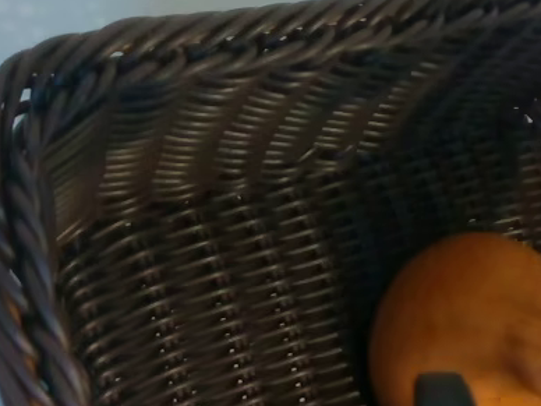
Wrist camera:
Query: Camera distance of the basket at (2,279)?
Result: 11.1 centimeters.
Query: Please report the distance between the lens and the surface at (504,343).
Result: 16.1 centimeters.
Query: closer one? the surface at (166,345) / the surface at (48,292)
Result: The surface at (48,292).
